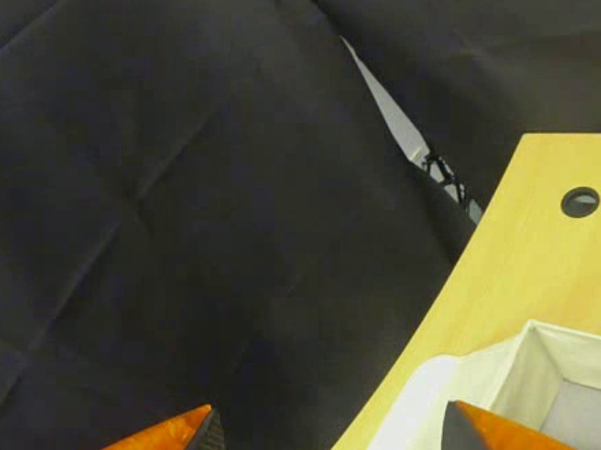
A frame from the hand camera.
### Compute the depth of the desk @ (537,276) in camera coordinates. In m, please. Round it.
0.51 m, roughly.

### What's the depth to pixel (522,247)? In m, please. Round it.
Roughly 0.56 m from the viewpoint.

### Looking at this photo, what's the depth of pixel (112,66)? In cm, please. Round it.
It's about 68 cm away.

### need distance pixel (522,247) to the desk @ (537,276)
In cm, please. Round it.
Around 6 cm.

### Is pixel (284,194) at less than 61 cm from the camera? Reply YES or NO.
NO

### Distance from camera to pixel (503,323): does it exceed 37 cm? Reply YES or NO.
YES

